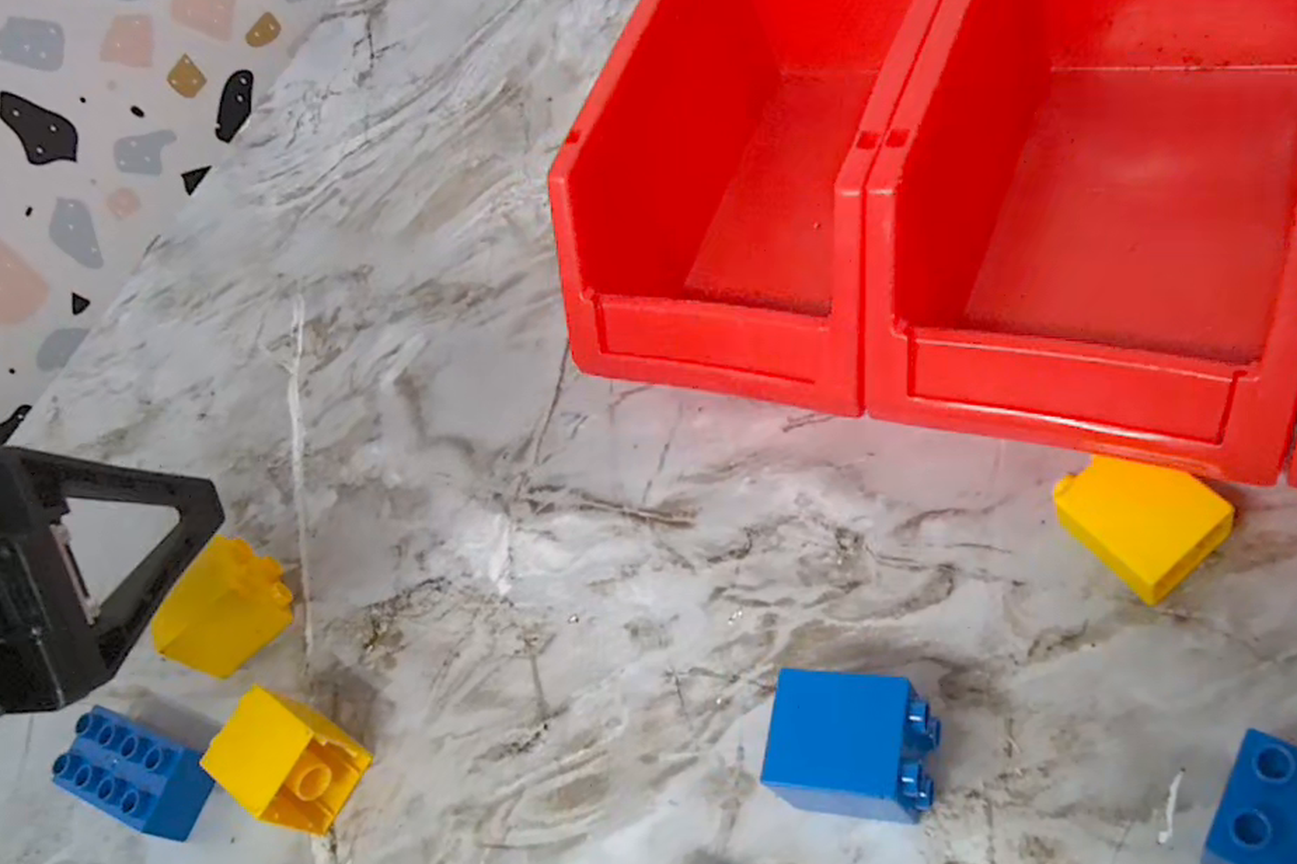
Choose which is longer in real life, the yellow cube at <289, 760> or the red bins at <1088, 410>.
A) the red bins
B) the yellow cube
Answer: A
To get the red bins at <1088, 410> over to the short blue brick at <128, 767>, would it have to go right or left in the image?
A) right
B) left
Answer: B
Direction check: does moving the blue cube at <850, 739> to the red bins at <1088, 410> mean going left or right in the image?
A) right
B) left
Answer: A
Down or up: in the picture, where is the red bins at <1088, 410> compared with the yellow cube at <289, 760>?
A) down
B) up
Answer: B
The blue cube at <850, 739> is the destination. Which way should the yellow cube at <289, 760> be pushed: left or right?
A) right
B) left
Answer: A
In relation to the tilted yellow brick at <1144, 522>, is the blue cube at <850, 739> right or left in the image?
A) right
B) left
Answer: B
